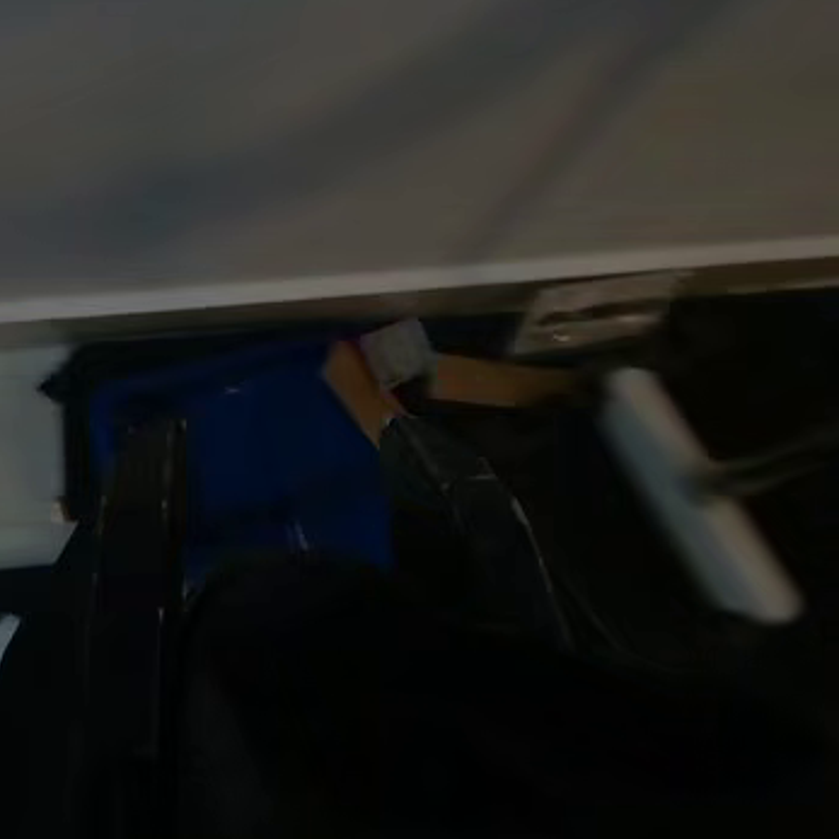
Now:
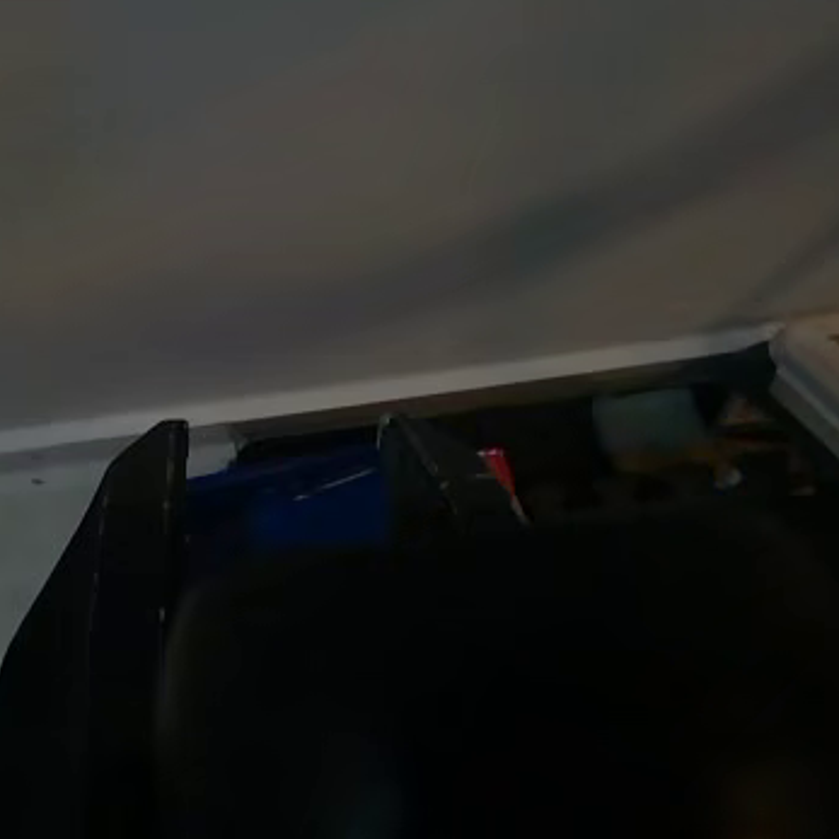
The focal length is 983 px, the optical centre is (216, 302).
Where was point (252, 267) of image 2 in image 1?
[97, 141]
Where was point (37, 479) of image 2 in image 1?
out of view
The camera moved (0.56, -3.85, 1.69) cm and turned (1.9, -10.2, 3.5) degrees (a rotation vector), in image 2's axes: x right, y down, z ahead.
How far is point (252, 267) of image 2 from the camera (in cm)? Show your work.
Same point in image 1: (97, 141)
Lens distortion: small
With the camera's turn undone = (97, 141) rotated by (-1.9, 10.2, -3.5) degrees = (264, 177)
Parallax in y = 177 - 267 = -90 px
Pixels from centre = 177 - 302 = -125 px
Depth = (focal length * move down - pixels from centre * move ahead) / parallax = (983 * (-3.85) - (-125) * 1.69) / (-90) = (-3784.55 - (-211.25)) / (-90) = -3573.3 / (-90) = 39.7 cm
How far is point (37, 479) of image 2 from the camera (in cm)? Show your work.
Same point in image 1: out of view, so can't triangulate
Depth ≈ 64.2 cm
